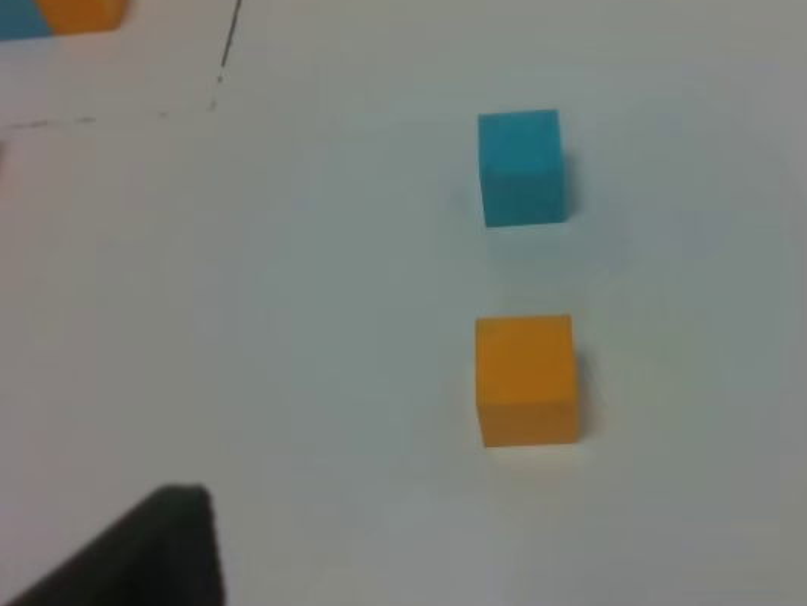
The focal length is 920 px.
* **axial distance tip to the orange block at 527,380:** 22cm
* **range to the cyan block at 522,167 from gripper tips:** 33cm
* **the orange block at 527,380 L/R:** Right
